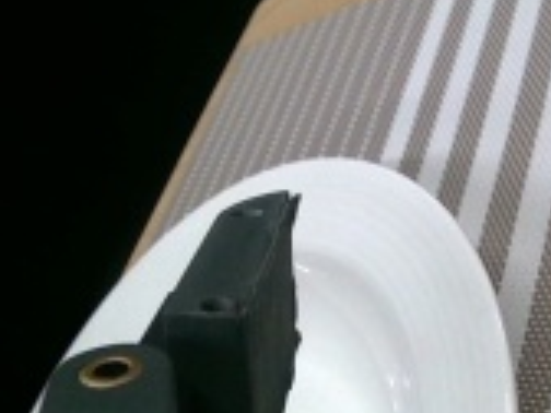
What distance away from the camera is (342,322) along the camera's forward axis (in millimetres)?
230

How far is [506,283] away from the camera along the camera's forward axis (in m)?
0.19

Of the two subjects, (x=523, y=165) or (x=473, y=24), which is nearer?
(x=523, y=165)

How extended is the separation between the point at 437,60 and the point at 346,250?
0.10 metres

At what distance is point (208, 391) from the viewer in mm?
77

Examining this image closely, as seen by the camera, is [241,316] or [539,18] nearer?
[241,316]

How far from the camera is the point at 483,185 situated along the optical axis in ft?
0.72

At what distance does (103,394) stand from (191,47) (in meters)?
1.03

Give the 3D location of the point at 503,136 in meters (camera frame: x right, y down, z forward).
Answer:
(0.074, -0.023, 0.223)

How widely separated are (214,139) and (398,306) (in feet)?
0.73

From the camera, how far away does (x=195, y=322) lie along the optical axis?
0.246 feet

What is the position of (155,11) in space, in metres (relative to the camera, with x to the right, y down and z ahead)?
(-0.165, -0.275, 1.037)

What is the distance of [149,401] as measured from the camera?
0.07 m

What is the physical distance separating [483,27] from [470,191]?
7.7 cm

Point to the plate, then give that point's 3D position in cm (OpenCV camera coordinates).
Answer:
[372,388], at (2.9, 5.5, 21.2)

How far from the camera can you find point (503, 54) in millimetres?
245

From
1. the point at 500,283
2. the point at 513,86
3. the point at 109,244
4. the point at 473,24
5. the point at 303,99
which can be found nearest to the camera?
the point at 500,283

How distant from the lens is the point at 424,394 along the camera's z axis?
0.16 metres
